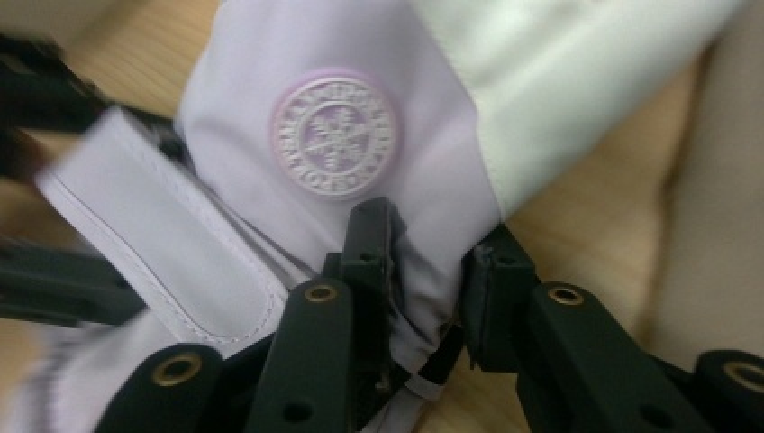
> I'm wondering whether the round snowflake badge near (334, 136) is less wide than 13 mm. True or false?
False.
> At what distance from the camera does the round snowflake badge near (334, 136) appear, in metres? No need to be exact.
Roughly 0.08 m.
